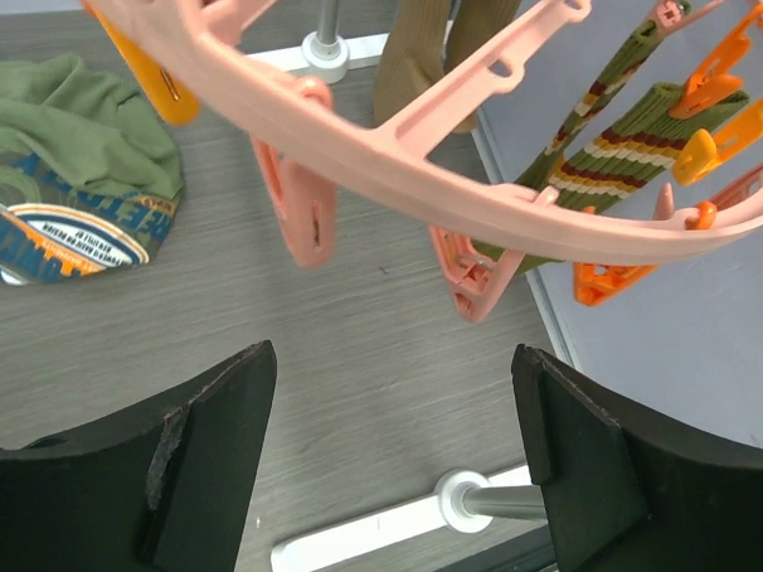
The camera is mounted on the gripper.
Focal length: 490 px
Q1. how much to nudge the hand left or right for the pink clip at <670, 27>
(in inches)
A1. right by 6.7in

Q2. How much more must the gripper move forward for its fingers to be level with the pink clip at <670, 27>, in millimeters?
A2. 252mm

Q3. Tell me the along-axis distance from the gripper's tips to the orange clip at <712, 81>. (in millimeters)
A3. 203mm

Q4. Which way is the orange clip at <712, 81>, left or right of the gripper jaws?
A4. right

